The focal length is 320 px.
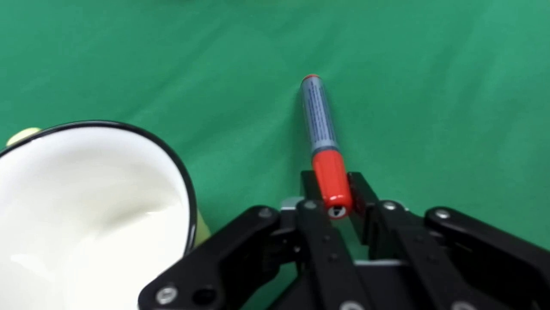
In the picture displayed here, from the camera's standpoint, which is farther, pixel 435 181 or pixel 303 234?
pixel 435 181

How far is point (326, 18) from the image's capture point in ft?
0.976

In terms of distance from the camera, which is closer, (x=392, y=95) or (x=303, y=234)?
(x=303, y=234)

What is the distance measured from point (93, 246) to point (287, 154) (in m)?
0.130

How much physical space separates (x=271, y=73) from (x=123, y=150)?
0.164 m

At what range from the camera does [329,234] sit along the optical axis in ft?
0.329

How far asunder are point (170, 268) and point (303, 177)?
8.2 cm

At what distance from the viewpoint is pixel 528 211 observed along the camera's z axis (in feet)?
0.673

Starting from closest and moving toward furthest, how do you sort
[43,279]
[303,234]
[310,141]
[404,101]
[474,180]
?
[303,234] < [43,279] < [310,141] < [474,180] < [404,101]

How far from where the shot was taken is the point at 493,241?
4.07 inches

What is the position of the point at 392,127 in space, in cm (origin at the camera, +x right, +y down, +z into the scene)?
(8.7, -2.2, 23.8)

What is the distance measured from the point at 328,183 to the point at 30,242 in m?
0.135

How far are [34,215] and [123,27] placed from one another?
222 mm

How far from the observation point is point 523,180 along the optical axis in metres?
0.216

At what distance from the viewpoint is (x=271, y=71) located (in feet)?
0.872

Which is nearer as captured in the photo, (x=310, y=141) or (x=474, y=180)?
(x=310, y=141)

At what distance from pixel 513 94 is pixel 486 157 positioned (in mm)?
69

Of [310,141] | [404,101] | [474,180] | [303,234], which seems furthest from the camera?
[404,101]

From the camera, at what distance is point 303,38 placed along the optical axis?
0.935 feet

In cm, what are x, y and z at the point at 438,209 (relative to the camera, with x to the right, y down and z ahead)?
(6.3, 2.1, 12.3)

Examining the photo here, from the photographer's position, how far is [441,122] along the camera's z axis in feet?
0.787

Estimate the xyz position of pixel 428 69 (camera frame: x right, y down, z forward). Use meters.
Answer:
(0.128, -0.073, 0.265)

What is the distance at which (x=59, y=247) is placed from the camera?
0.142 m
